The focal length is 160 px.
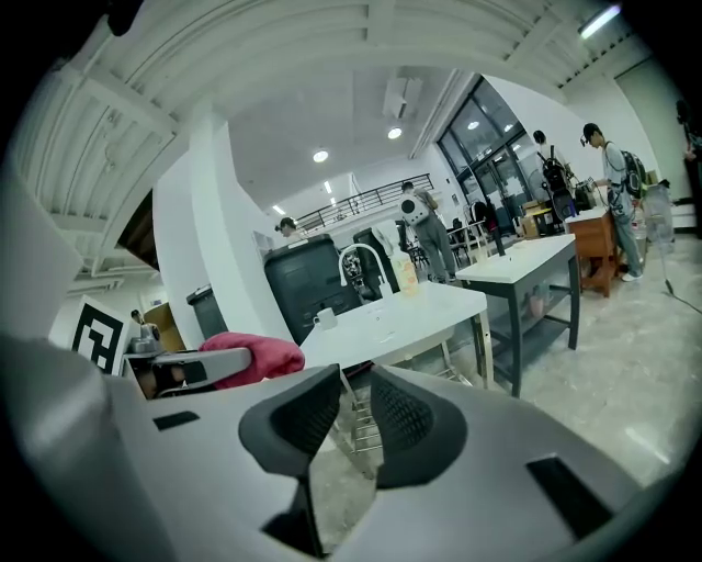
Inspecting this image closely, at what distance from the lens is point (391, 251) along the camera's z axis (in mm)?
1280

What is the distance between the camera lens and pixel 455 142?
4.19 metres

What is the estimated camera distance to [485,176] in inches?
153.09

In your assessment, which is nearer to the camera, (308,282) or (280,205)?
(308,282)

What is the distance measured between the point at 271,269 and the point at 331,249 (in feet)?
1.45

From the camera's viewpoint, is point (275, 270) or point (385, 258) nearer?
point (275, 270)

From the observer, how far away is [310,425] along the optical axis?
0.240 feet

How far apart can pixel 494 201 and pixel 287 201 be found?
7251 millimetres

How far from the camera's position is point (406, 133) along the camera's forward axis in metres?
4.84

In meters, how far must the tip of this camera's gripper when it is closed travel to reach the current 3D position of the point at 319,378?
0.02

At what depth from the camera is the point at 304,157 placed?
15.415ft

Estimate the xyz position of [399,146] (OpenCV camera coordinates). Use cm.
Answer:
(183.0, -556.8, 544.4)

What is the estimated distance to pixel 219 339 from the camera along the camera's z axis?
158 millimetres

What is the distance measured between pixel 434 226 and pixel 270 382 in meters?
2.49

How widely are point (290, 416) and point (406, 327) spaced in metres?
0.49

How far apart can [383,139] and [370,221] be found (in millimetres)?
3239

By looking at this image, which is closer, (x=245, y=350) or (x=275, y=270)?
(x=245, y=350)

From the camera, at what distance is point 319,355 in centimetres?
54.4

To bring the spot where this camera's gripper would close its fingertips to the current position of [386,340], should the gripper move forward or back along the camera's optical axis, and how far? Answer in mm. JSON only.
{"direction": "forward", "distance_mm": 368}

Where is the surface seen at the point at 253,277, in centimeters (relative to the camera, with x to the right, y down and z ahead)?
(-56.2, -3.9, 84.2)

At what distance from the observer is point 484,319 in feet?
1.52

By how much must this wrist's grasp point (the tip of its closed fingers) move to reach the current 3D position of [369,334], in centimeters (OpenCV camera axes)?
(5.9, 12.7, 47.1)

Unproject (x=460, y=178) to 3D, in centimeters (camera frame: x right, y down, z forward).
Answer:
(387.8, -388.7, 486.8)

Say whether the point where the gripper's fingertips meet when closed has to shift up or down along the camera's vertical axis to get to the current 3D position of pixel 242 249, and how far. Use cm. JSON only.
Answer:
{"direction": "up", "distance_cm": 24.6}

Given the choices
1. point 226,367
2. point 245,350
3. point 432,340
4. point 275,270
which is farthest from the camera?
point 275,270

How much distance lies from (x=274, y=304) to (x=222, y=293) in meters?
0.31

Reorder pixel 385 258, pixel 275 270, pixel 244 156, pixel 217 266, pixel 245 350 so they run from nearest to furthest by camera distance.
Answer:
pixel 245 350 < pixel 217 266 < pixel 275 270 < pixel 385 258 < pixel 244 156
